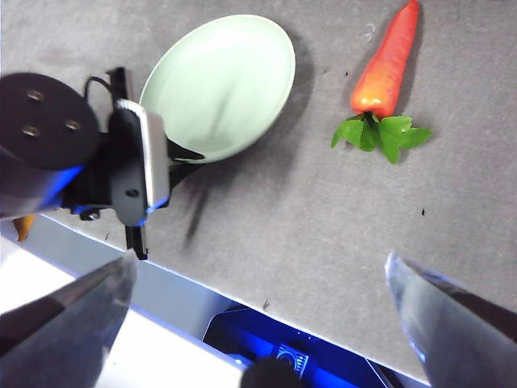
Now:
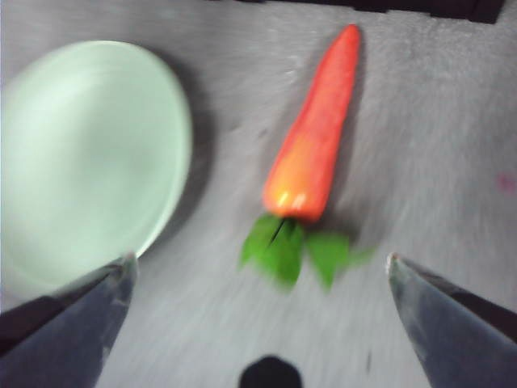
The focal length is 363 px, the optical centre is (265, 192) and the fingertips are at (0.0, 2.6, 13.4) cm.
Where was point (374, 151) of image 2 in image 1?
[429, 80]
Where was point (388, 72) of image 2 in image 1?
[439, 30]
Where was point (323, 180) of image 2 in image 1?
[393, 91]
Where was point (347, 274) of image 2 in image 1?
[408, 160]
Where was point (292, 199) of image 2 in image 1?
[370, 101]
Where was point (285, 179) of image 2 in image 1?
[366, 89]
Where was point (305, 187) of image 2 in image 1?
[380, 94]
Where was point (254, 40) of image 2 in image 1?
[342, 15]
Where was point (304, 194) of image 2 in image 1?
[379, 98]
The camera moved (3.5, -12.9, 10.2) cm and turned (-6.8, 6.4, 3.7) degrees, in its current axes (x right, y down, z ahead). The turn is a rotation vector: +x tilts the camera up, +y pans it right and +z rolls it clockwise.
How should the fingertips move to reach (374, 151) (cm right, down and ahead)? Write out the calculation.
Same point in image 1: (429, 80)
Lens distortion: small
Without the rotation = (429, 80) rotated by (6.8, -6.4, -3.7) degrees = (380, 27)
Shift in y = 27 - 151 = -124 px
Pixels from centre = 27 - 192 = -165 px
Depth = (focal length · move down - pixels from centre · move ahead) / shift = (363 · (-12.9) - (-165) · 10.2) / (-124) = (-4682.7 - (-1683)) / (-124) = -2999.7 / (-124) = 24.2 cm
Right of the camera = (x - centre x) · depth / focal length = (374 - 265) · 24.2 / 363 = 7.3 cm
Down from the camera = (y - centre y) · depth / focal length = (151 - 192) · 24.2 / 363 = -2.7 cm
Offset = (right, down, depth) - fingertips = (7.3, -2.7, 24.2) - (0.0, 2.6, 13.4) = (7.3, -5.3, 10.8) cm
Between the fingers? no
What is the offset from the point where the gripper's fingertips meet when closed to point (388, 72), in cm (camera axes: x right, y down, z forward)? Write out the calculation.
Same point in image 1: (439, 30)
Lens distortion: small
Without the rotation = (439, 30) rotated by (6.8, -6.4, -3.7) degrees = (388, -26)
Shift in y = -26 - 72 = -98 px
Pixels from centre = -26 - 192 = -218 px
Depth = (focal length · move down - pixels from centre · move ahead) / shift = (363 · (-12.9) - (-218) · 10.2) / (-98) = (-4682.7 - (-2223.6)) / (-98) = -2459.1 / (-98) = 25.1 cm
Right of the camera = (x - centre x) · depth / focal length = (388 - 265) · 25.1 / 363 = 8.5 cm
Down from the camera = (y - centre y) · depth / focal length = (72 - 192) · 25.1 / 363 = -8.3 cm
Offset = (right, down, depth) - fingertips = (8.5, -8.3, 25.1) - (0.0, 2.6, 13.4) = (8.5, -10.9, 11.7) cm
Between the fingers? no
